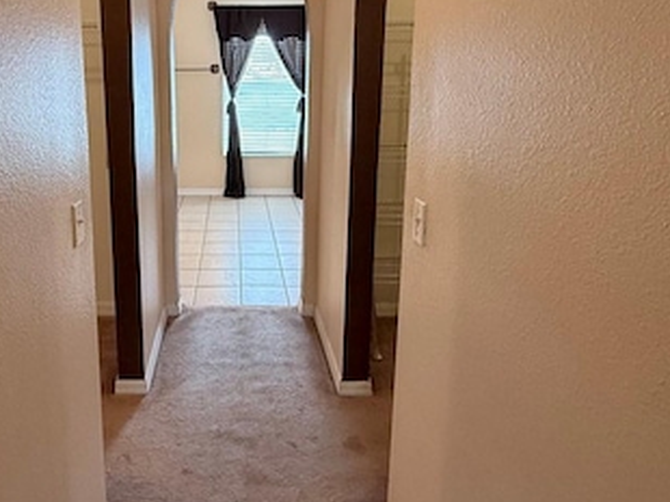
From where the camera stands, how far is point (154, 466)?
218 cm

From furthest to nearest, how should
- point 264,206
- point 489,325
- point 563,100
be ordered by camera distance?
point 264,206, point 489,325, point 563,100

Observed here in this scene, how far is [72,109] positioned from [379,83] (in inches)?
52.3

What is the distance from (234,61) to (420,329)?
499 cm

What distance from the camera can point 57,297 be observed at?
1.23 metres

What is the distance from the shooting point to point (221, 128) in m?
6.28

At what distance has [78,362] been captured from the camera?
1.42 metres

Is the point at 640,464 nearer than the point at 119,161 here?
Yes

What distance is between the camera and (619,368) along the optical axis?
809 mm

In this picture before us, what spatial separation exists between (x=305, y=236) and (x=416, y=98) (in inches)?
73.3

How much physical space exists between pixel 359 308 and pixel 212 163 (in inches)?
166

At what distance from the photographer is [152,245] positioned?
273 centimetres

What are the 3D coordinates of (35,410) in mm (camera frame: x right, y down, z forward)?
(-608, 317, 1124)

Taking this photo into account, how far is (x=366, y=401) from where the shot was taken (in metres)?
2.72

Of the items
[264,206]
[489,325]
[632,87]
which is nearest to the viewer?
[632,87]

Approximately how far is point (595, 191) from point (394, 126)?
8.32 ft

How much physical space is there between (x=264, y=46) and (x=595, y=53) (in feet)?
18.3

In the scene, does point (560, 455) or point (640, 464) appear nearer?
point (640, 464)

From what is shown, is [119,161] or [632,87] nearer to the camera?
[632,87]

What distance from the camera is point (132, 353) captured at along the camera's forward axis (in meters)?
2.51

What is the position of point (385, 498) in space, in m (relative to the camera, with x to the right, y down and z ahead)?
(0.14, 0.81, 2.17)

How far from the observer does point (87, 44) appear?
113 inches

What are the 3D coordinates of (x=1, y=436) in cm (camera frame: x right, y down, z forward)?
(-58, 32, 96)
